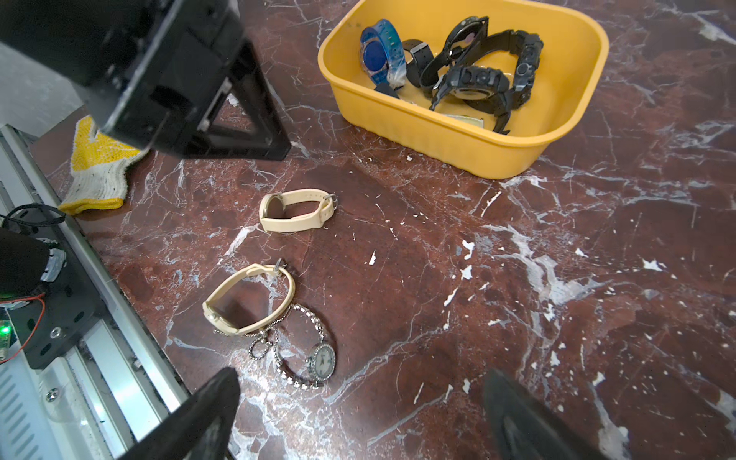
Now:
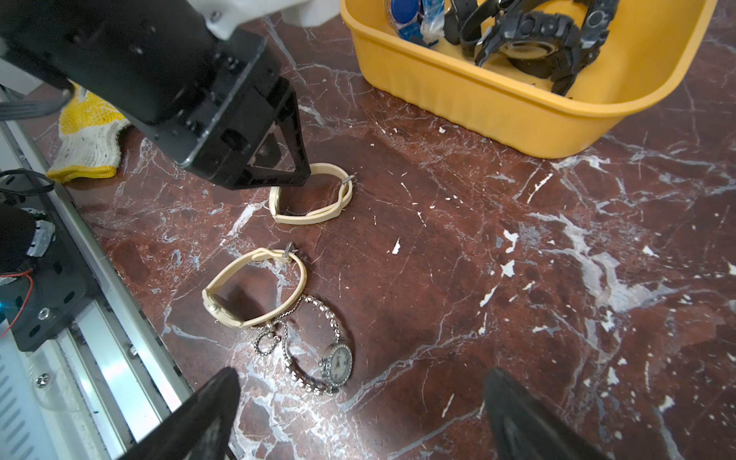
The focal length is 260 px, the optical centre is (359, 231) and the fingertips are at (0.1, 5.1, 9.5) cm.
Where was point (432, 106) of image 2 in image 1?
[399, 139]
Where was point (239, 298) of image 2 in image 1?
[234, 310]
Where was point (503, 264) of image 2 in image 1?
[463, 269]
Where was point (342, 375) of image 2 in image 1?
[326, 371]
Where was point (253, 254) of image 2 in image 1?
[247, 270]
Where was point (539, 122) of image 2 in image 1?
[482, 152]
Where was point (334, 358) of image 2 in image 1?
[318, 356]
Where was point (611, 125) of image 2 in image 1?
[540, 152]
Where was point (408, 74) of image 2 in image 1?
[377, 114]
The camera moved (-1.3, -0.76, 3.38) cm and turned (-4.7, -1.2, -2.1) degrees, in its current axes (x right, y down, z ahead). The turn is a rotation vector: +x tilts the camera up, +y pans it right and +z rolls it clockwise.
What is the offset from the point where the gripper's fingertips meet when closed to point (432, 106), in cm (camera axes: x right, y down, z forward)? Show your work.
Match in image 1: (399, 139)
Lens distortion: small
With the camera's turn undone = (399, 139) rotated by (4.7, 1.2, 2.1) degrees = (410, 116)
Parallax in x = 410 - 432 = -22 px
Pixels from centre = 410 - 359 = 51 px
Depth = (focal length * move right - pixels from centre * move ahead) / parallax = (260 * (-1.3) - 51 * 3.38) / (-22) = (-338 - 172.38) / (-22) = -510.38 / (-22) = 23.2 cm
Right of the camera ≈ 6.5 cm
Down from the camera ≈ -10.4 cm
From the fingertips = (right, down, depth) - fingertips = (6.5, -10.4, 23.2) - (0.1, 5.1, 9.5) = (6.4, -15.5, 13.7) cm
Between the fingers? no
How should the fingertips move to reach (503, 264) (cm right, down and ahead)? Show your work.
Match in image 1: (463, 269)
Lens distortion: small
With the camera's turn undone = (463, 269) rotated by (4.7, 1.2, 2.1) degrees = (467, 252)
Parallax in x = 467 - 503 = -36 px
Pixels from centre = 467 - 359 = 108 px
Depth = (focal length * move right - pixels from centre * move ahead) / parallax = (260 * (-1.3) - 108 * 3.38) / (-36) = (-338 - 365.04) / (-36) = -703.04 / (-36) = 19.5 cm
Right of the camera ≈ 10.8 cm
Down from the camera ≈ 2.3 cm
From the fingertips = (right, down, depth) - fingertips = (10.8, 2.3, 19.5) - (0.1, 5.1, 9.5) = (10.7, -2.8, 10.0) cm
Between the fingers? no
